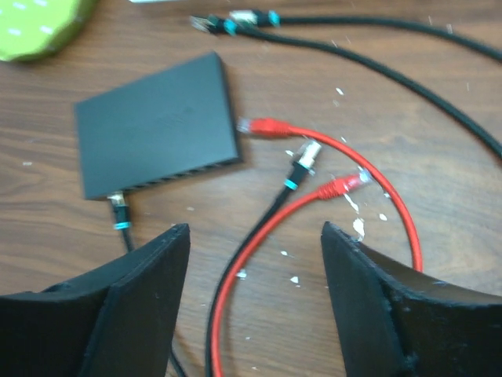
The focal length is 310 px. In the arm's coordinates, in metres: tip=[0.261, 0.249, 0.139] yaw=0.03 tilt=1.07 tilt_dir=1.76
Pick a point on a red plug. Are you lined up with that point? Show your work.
Red plug: pixel (340, 186)
Going straight down, the gripper lands at: (295, 237)
Offset right in the image ≈ 0.039 m
Offset up in the image ≈ 0.040 m
Image right, in the arm's axes = (cos(yaw), sin(yaw)) = (cos(0.03), sin(0.03)) = (1.000, 0.030)
Image up, in the arm's axes = (-sin(yaw), cos(yaw)) = (-0.030, 1.000)
Move = offset right × image right + offset up × image up = 0.039 × (1.000, 0.030) + 0.040 × (-0.030, 1.000) = (0.038, 0.041) m
Goal = tip + move = (0.261, 0.249) + (0.038, 0.041) = (0.299, 0.290) m
Distance to move = √(0.038² + 0.041²) = 0.056 m
Lined up (within 0.02 m)? 0.056 ≥ 0.02, so no
